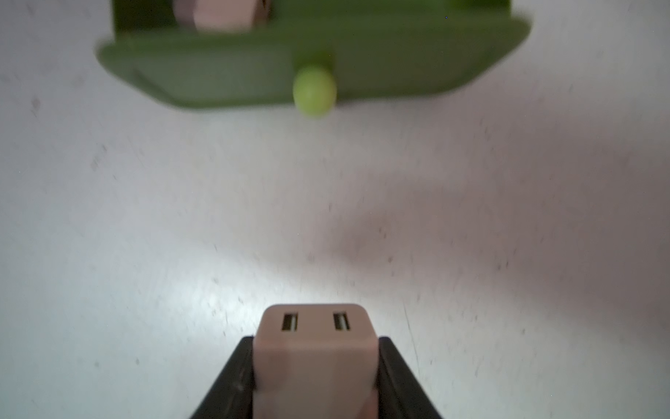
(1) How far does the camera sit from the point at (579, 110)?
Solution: 177 millimeters.
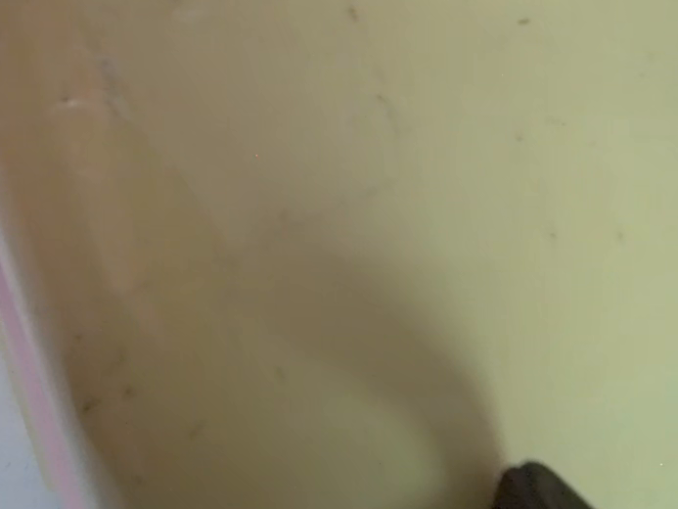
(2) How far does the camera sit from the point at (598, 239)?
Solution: 124 millimeters.
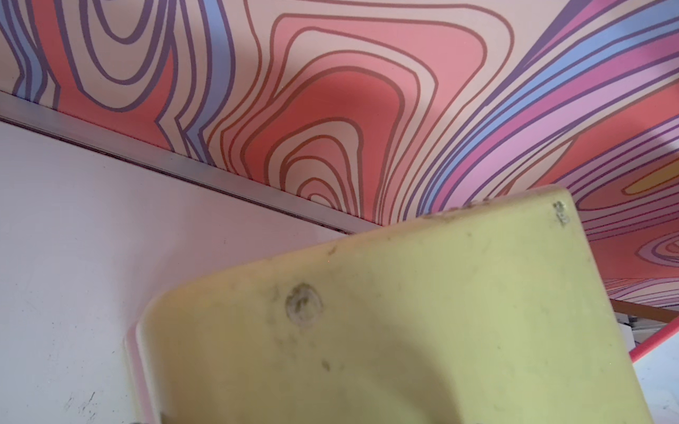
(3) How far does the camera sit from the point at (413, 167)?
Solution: 359 millimeters.
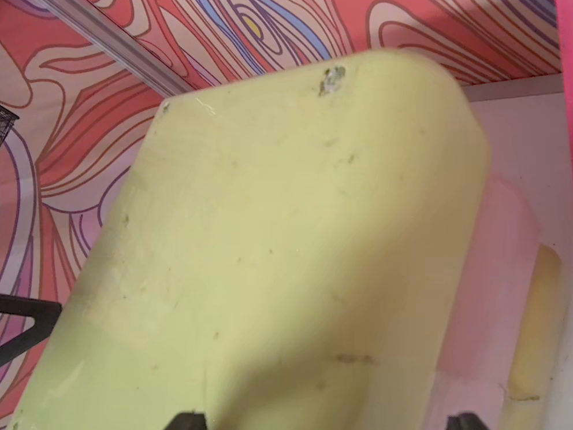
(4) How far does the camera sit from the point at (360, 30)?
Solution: 416 millimeters.
